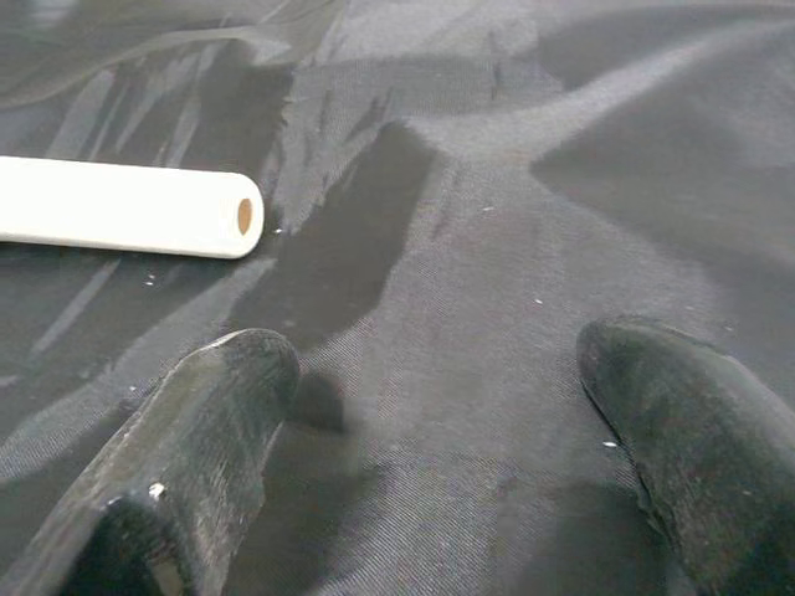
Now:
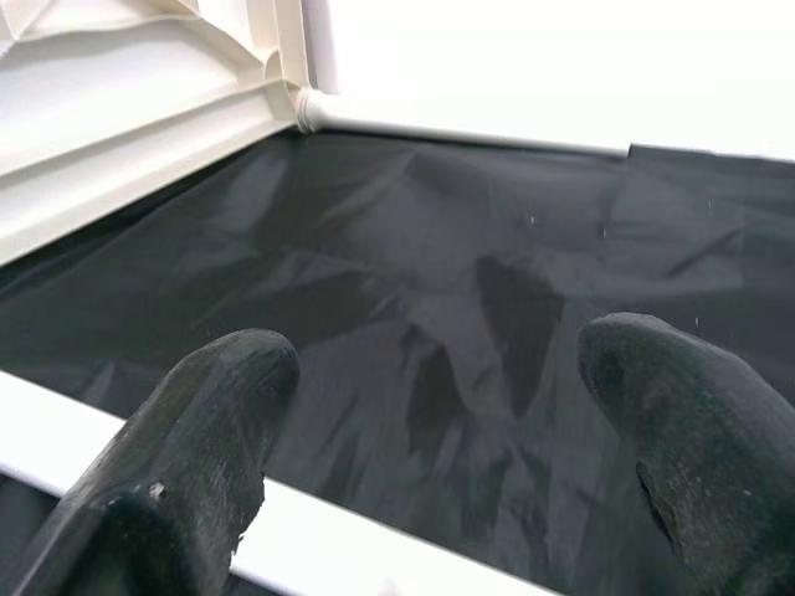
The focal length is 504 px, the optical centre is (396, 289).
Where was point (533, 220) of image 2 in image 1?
out of view
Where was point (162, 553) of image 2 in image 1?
on the gripper
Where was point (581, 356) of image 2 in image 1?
on the gripper
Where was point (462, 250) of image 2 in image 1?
out of view
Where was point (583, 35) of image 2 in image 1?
out of view
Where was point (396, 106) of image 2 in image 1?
out of view
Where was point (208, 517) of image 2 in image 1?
on the gripper
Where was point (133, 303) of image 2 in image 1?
out of view
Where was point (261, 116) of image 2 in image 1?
out of view
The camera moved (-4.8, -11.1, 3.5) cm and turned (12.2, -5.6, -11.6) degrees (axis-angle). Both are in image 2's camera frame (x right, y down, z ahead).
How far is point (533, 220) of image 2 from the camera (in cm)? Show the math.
In image 1: out of view, so can't triangulate
Estimated depth ≈ 40.2 cm
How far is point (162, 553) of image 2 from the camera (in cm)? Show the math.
In image 1: it moves with the camera, so can't triangulate
Estimated depth ≈ 5.9 cm
